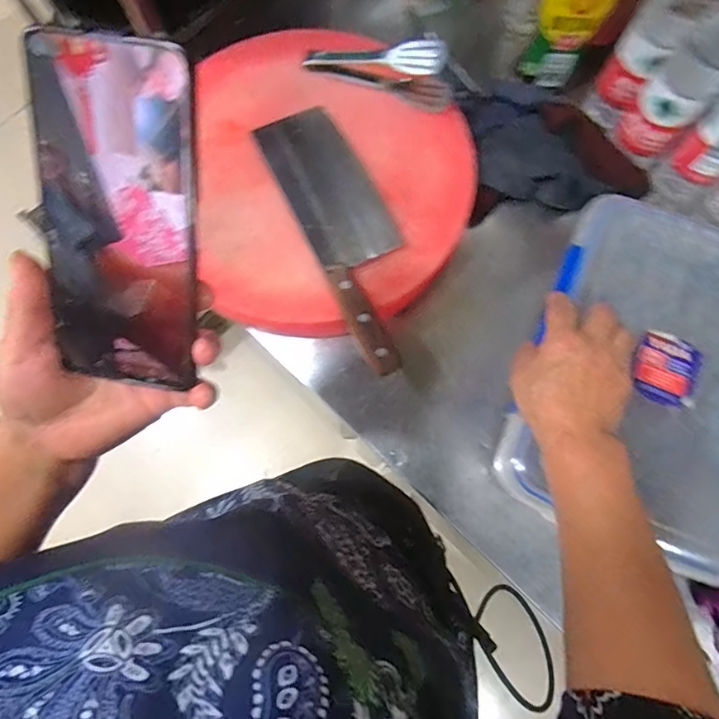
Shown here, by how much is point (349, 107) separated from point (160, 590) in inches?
21.65

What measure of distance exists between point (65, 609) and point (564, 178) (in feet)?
1.995

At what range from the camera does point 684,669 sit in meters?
0.246

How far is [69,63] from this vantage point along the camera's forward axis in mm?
209

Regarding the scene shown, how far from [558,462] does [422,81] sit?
45.9 centimetres

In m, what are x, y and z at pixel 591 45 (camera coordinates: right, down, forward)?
(0.297, -0.403, 0.629)

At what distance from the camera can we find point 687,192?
1.994ft

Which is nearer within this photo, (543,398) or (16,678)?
(16,678)

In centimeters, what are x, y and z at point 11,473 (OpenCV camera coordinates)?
(-20.1, 6.6, 28.3)

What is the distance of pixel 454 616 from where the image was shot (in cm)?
44.6

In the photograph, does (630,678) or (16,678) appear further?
(630,678)

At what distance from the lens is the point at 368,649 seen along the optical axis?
0.216 metres

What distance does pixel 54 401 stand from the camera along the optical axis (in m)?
0.268

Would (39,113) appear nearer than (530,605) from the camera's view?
Yes

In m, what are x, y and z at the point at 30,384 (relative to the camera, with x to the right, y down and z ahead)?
(-0.171, 0.013, 0.255)

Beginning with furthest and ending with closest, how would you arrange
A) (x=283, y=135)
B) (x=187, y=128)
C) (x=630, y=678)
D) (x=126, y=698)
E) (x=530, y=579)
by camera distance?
(x=283, y=135)
(x=530, y=579)
(x=630, y=678)
(x=187, y=128)
(x=126, y=698)

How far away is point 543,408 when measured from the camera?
0.359m

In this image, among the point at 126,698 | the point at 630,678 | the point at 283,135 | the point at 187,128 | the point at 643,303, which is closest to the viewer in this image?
the point at 126,698

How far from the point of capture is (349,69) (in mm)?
572

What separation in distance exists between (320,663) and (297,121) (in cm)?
55.3

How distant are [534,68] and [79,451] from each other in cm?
64.9

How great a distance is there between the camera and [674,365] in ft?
1.423

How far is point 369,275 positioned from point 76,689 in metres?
0.414
